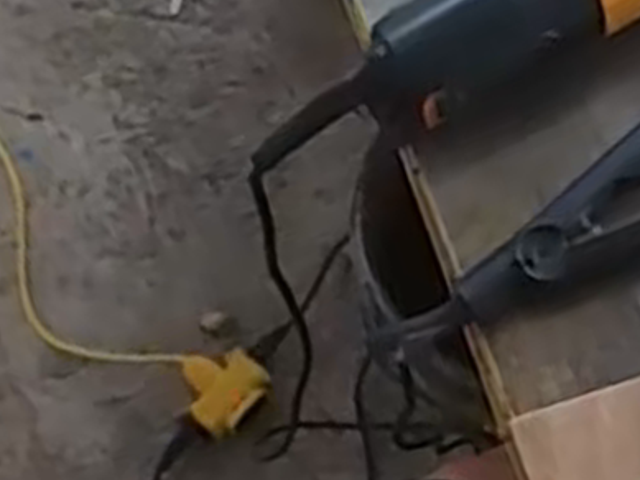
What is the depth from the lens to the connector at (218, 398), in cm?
127.3
